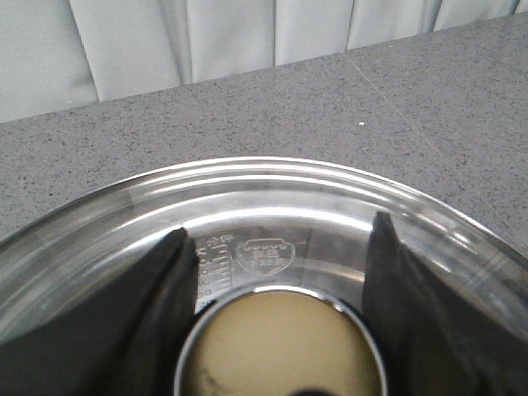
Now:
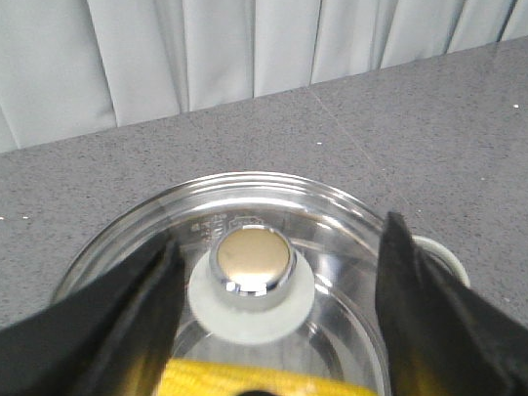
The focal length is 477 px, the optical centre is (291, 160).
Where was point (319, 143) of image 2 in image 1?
[361, 123]
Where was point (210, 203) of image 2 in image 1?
[206, 217]
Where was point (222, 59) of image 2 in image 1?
[233, 12]
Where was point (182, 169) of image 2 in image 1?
[180, 157]
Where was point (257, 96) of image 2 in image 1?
[279, 64]
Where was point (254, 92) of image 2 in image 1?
[275, 57]
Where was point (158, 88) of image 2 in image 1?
[150, 50]
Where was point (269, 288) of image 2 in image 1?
out of view
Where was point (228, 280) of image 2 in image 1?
out of view
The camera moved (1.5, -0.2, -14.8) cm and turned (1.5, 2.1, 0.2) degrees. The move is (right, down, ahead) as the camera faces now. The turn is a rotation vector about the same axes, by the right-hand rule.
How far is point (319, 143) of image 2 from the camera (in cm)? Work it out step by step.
Match in image 1: (361, 123)
Lens distortion: small
Without the rotation = (361, 123) rotated by (-1.5, -2.1, -0.2) degrees = (343, 135)
Parallax in x = 343 - 319 = 24 px
Pixels from centre = 343 - 291 = 52 px
Depth = (focal length * move right - pixels from centre * move ahead) / parallax = (477 * 1.5 - 52 * (-14.8)) / 24 = (715.5 - (-769.6)) / 24 = 1485.1 / 24 = 61.9 cm
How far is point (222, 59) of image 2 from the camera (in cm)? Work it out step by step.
Match in image 1: (233, 12)
Lens distortion: small
Without the rotation = (233, 12) rotated by (-1.5, -2.1, -0.2) degrees = (215, 25)
Parallax in y = 25 - 59 = -34 px
Pixels from centre = 25 - 160 = -135 px
Depth = (focal length * move down - pixels from centre * move ahead) / parallax = (477 * (-0.2) - (-135) * (-14.8)) / (-34) = (-95.4 - 1998) / (-34) = -2093.4 / (-34) = 61.6 cm
